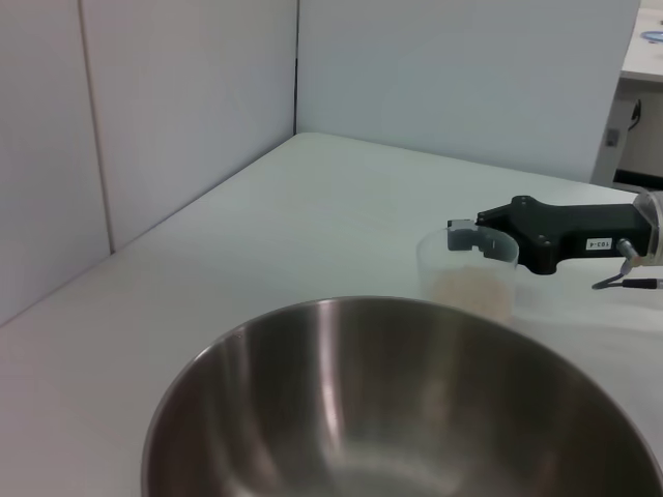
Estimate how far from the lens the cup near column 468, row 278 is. Close to 0.467 m.
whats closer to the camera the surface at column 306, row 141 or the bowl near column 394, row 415 It's the bowl near column 394, row 415.
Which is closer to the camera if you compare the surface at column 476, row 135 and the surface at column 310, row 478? Should be the surface at column 310, row 478.
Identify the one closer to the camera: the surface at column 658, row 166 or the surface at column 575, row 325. That would be the surface at column 575, row 325.
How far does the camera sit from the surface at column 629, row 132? Approximately 1.769 m.
